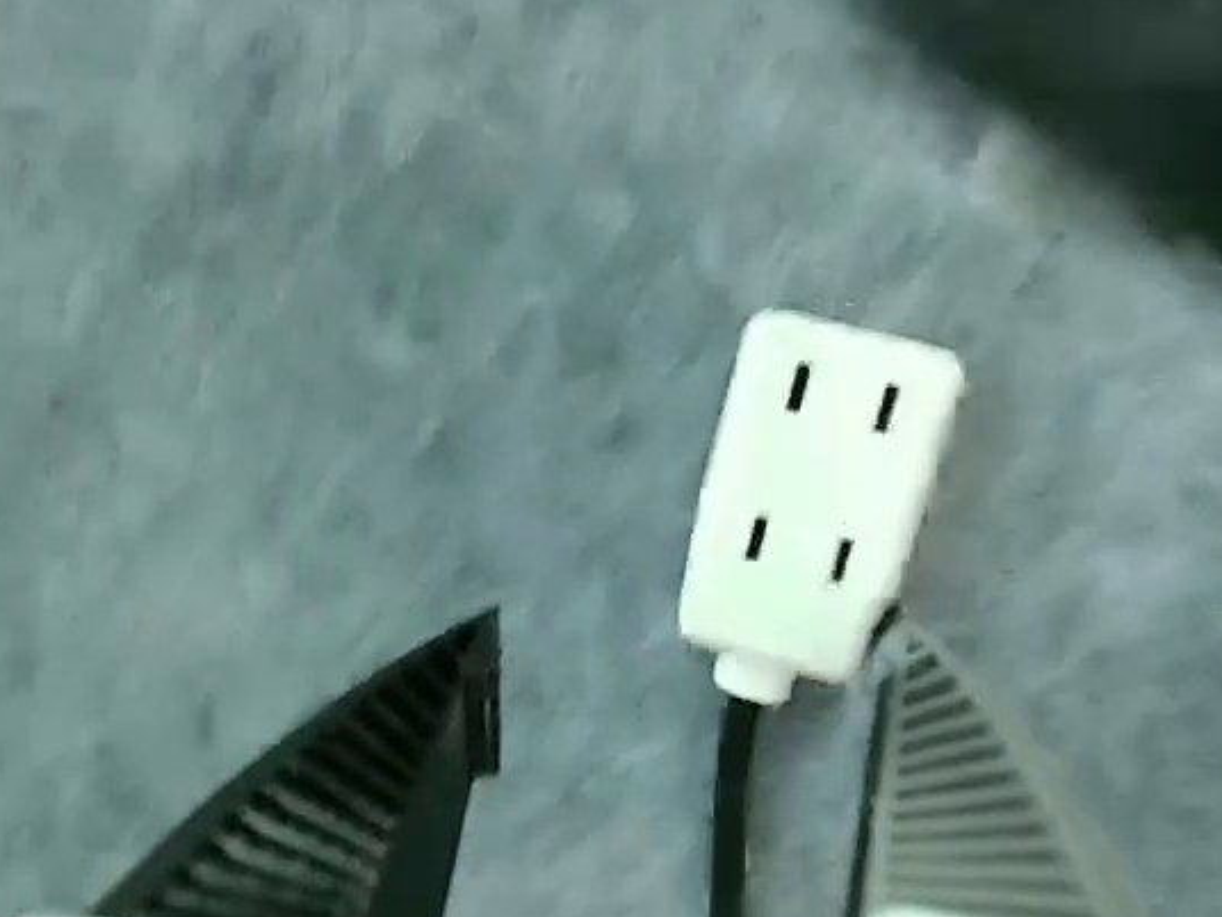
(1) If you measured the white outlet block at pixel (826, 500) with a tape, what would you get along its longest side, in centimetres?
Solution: It comes to about 5 cm.
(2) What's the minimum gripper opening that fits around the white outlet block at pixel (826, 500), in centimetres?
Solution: Looks like 3 cm.
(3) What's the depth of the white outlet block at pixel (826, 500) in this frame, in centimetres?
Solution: Estimated at 14 cm.
